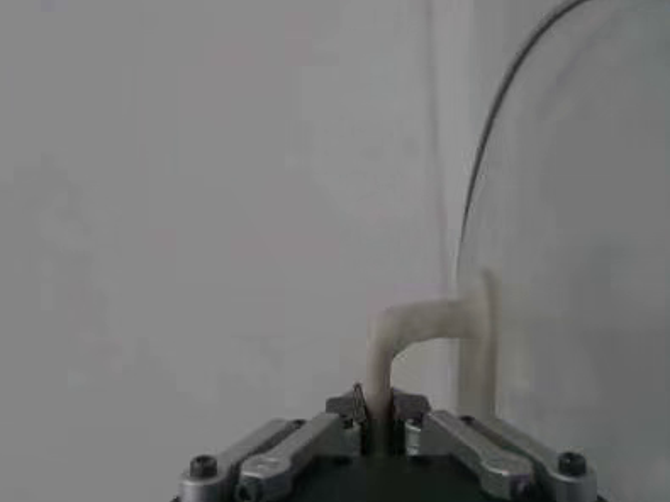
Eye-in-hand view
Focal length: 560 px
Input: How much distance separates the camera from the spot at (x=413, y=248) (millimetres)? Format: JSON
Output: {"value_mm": 559}
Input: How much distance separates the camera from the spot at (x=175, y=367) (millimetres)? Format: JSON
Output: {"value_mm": 537}
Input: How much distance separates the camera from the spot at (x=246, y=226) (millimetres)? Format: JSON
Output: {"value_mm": 547}
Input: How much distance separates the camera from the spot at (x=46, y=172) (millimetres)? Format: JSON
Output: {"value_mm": 530}
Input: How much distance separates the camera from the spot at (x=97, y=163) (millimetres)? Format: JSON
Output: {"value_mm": 535}
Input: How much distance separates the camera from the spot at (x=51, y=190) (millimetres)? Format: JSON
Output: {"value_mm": 530}
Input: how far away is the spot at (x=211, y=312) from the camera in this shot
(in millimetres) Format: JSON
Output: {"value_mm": 542}
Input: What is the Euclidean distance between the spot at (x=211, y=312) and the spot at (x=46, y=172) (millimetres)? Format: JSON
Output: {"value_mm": 203}
